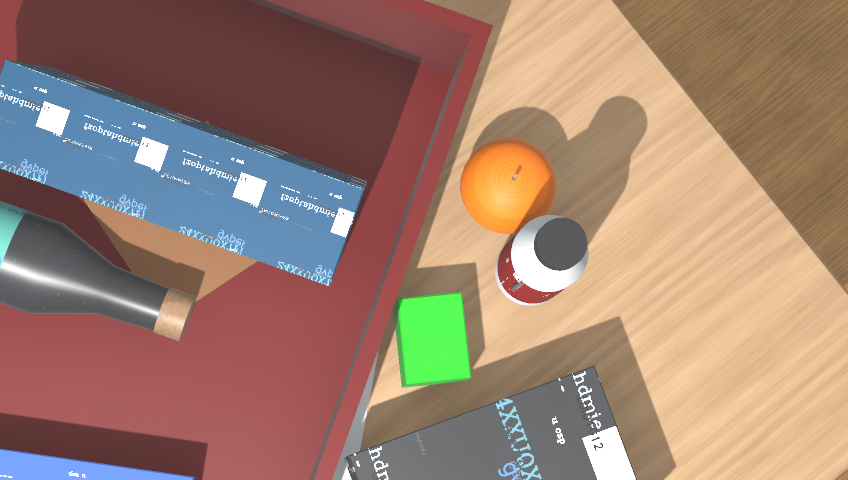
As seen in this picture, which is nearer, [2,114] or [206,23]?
[2,114]

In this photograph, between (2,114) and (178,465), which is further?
(178,465)

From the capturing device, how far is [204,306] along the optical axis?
1331mm

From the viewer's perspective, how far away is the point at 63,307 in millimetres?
1283

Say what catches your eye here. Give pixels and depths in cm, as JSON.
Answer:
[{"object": "bottle", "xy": [542, 260], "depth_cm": 121.4}, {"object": "block", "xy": [431, 339], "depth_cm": 130.3}]

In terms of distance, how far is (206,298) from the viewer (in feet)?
4.370

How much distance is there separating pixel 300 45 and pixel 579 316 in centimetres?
25.5

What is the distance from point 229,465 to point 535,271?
24.1 cm

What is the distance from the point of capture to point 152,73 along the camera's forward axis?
134.8 cm

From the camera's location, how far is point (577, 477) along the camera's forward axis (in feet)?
4.177

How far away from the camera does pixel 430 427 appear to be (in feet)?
4.165

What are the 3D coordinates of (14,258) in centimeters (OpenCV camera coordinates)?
(-25.0, 1.1, 126.6)

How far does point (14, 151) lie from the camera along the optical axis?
1179 millimetres

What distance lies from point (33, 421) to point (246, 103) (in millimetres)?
246

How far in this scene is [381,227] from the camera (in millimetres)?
1347

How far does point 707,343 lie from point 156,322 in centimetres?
36.0

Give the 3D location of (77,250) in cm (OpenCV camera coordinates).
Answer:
(-21.4, 0.6, 128.1)

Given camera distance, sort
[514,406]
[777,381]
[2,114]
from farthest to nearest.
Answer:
[777,381]
[514,406]
[2,114]
